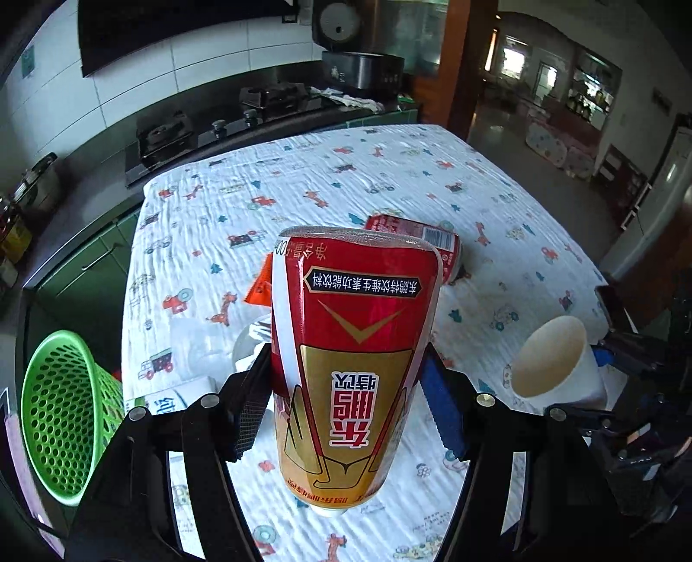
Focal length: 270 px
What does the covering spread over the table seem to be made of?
Fabric
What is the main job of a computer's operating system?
It manages the computer's hardware and lets other programs run on it.
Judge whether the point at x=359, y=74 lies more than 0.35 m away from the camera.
yes
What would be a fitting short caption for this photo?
Gripper holding an upside-down drink container
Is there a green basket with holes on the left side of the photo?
Yes, there is
